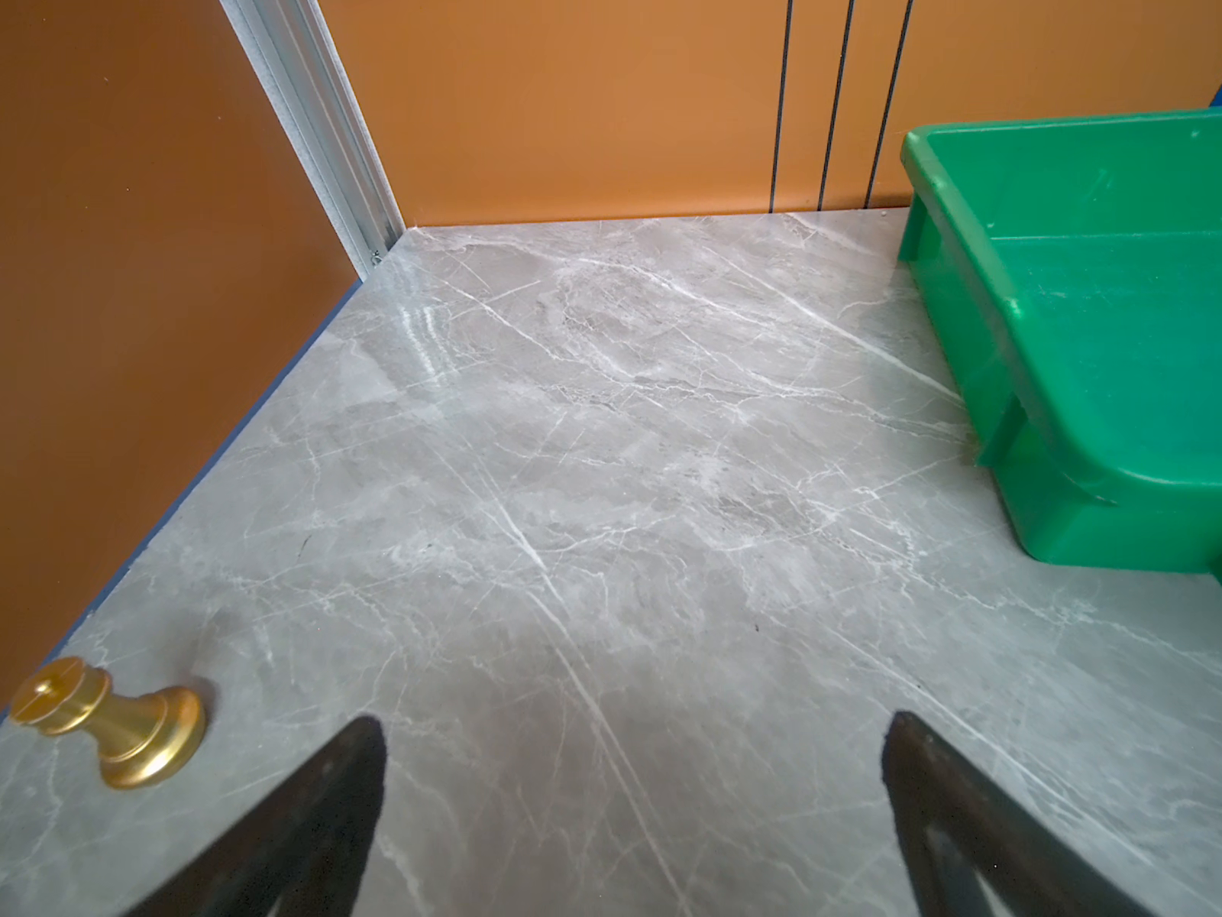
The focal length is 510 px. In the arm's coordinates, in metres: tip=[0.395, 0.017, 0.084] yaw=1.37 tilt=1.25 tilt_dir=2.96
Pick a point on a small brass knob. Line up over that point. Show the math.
Small brass knob: pixel (108, 727)
Spot straight below the gripper: (657, 829)
Error right in the picture: about -0.162 m
Error up in the picture: about 0.022 m
Picture right, in the arm's axes = (cos(yaw), sin(yaw)) = (cos(1.37), sin(1.37)) = (0.199, 0.980)
Picture up, in the arm's axes = (-sin(yaw), cos(yaw)) = (-0.980, 0.199)
Move = error right * picture right + error up * picture up = -0.162 * (0.199, 0.980) + 0.022 * (-0.980, 0.199) = (-0.054, -0.154) m
New position = tip + move = (0.395, 0.017) + (-0.054, -0.154) = (0.341, -0.137) m
Distance to move = sqrt((-0.054)^2 + (-0.154)^2) = 0.163 m
Lined up before moving (within 0.02 m)? 0.163 >= 0.02, so no
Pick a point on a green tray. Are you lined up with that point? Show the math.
Green tray: pixel (1157, 333)
Spot straight below the gripper: (657, 829)
Error right in the picture: about 0.254 m
Error up in the picture: about 0.183 m
Picture right, in the arm's axes = (cos(yaw), sin(yaw)) = (cos(1.37), sin(1.37)) = (0.199, 0.980)
Picture up, in the arm's axes = (-sin(yaw), cos(yaw)) = (-0.980, 0.199)
Move = error right * picture right + error up * picture up = 0.254 * (0.199, 0.980) + 0.183 * (-0.980, 0.199) = (-0.129, 0.285) m
New position = tip + move = (0.395, 0.017) + (-0.129, 0.285) = (0.266, 0.302) m
Distance to move = sqrt((-0.129)^2 + 0.285^2) = 0.313 m
Lined up (within 0.02 m)? 0.313 >= 0.02, so no
